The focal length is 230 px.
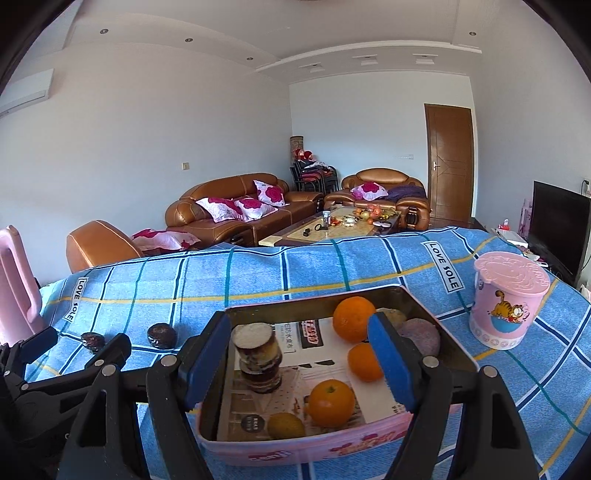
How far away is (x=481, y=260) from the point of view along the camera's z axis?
200 millimetres

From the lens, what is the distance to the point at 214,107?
2.488m

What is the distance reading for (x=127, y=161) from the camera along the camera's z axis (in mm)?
1693

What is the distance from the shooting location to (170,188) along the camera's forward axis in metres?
2.223

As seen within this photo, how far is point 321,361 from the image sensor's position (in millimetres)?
205

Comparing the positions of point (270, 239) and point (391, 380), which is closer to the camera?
point (391, 380)

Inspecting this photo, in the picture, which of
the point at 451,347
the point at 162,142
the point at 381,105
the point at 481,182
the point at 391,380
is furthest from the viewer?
the point at 381,105

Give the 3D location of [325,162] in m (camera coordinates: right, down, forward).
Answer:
(0.526, -1.754, 4.066)

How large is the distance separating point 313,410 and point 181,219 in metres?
2.360

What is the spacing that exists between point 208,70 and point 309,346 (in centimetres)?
352.8

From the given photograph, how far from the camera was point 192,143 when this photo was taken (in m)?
2.354

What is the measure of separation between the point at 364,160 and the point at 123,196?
3753mm

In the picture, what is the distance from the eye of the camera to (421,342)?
0.155 m

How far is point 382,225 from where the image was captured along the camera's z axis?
168.0 centimetres

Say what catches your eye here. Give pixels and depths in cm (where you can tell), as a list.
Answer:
- pink lidded cup (508,299)
- yellow-green fruit (285,425): 12.3 cm
- purple fruit (425,336): 15.8 cm
- pink tin box (307,445): 9.5 cm

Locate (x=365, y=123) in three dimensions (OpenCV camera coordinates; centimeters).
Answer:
(122.1, -236.7, 349.3)

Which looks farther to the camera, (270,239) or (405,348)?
(270,239)

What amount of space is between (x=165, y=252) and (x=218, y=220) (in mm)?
909
